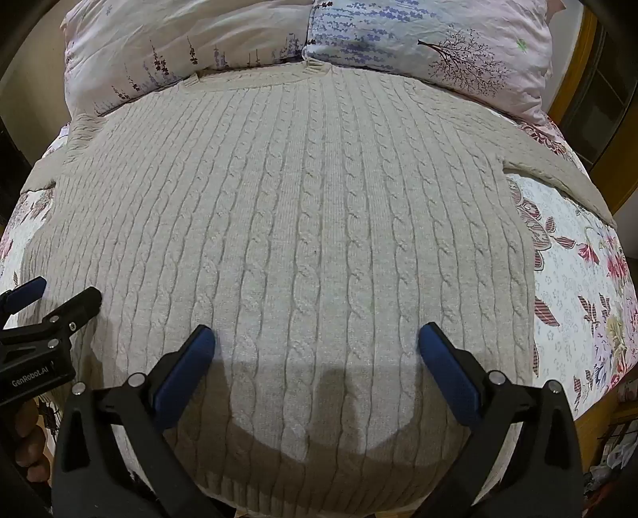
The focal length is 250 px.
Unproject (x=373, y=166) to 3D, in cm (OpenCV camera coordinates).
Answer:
(3.9, -6.7, 16.3)

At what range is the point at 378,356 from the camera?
107 mm

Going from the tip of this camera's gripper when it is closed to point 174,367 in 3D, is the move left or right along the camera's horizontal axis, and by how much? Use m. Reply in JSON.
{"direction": "left", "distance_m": 0.055}

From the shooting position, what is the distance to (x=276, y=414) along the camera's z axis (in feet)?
0.304

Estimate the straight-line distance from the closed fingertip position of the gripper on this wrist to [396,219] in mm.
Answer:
78

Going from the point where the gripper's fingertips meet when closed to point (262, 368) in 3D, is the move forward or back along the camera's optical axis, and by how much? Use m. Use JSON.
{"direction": "back", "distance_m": 0.026}

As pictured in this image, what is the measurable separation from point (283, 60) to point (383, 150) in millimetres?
244

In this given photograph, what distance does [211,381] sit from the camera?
3.88 inches

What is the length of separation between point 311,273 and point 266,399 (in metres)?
0.066

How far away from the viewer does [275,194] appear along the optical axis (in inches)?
5.81

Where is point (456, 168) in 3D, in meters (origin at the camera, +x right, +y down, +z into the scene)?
(0.112, -0.074, 0.166)

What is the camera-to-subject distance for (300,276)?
12.5 centimetres

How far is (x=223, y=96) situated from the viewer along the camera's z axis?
216mm

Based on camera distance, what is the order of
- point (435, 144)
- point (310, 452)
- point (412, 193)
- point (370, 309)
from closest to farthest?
1. point (310, 452)
2. point (370, 309)
3. point (412, 193)
4. point (435, 144)

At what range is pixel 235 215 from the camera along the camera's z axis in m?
0.143

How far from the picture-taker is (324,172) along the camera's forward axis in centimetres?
15.8

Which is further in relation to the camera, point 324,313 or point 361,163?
point 361,163

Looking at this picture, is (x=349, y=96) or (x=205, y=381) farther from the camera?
(x=349, y=96)

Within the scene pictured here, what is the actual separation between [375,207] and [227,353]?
0.118 meters

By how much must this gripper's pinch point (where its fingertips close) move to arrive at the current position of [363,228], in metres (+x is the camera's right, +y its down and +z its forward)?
(0.025, -0.055, 0.010)

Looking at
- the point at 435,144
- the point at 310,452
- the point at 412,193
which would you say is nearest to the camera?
the point at 310,452

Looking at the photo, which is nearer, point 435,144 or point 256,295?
point 256,295

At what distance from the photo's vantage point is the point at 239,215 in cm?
14.3

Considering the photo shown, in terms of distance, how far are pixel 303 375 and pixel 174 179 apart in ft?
0.524

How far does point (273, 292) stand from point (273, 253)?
0.072 ft

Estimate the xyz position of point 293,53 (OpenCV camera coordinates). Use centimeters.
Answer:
(-3.5, -29.5, 25.6)

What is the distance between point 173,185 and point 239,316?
0.372ft
